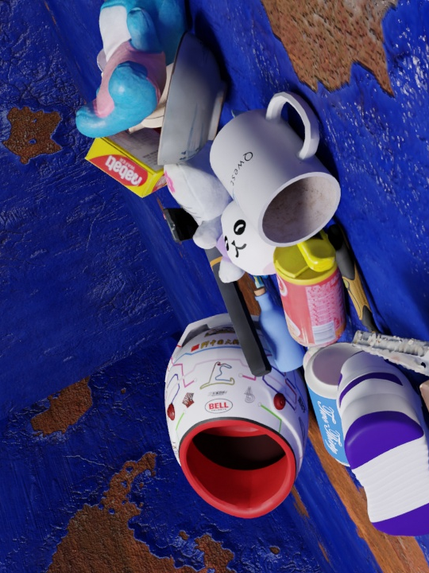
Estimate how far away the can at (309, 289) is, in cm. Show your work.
Edge pixels: (301, 242), (324, 346)
True size across the view ~ 11.1 cm
Size in pixels = sqrt((324 - 301)**2 + (346 - 242)**2) = 107 px
Focal length ~ 730 px
Depth = focal length * true size / size in pixels = 730 * 11.1 / 107 = 75.7 cm
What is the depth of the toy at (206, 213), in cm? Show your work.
Edge pixels: (187, 160), (232, 281)
True size across the view ~ 17.1 cm
Size in pixels = sqrt((232 - 187)**2 + (281 - 160)**2) = 129 px
Depth = focal length * true size / size in pixels = 730 * 17.1 / 129 = 96.8 cm
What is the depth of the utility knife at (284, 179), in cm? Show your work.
Edge pixels: (246, 111), (311, 237)
True size across the view ~ 14.1 cm
Size in pixels = sqrt((311 - 246)**2 + (237 - 111)**2) = 142 px
Depth = focal length * true size / size in pixels = 730 * 14.1 / 142 = 72.5 cm
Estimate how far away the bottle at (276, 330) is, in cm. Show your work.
Edge pixels: (254, 280), (302, 366)
True size across the view ~ 14.7 cm
Size in pixels = sqrt((302 - 254)**2 + (366 - 280)**2) = 98 px
Depth = focal length * true size / size in pixels = 730 * 14.7 / 98 = 109.5 cm
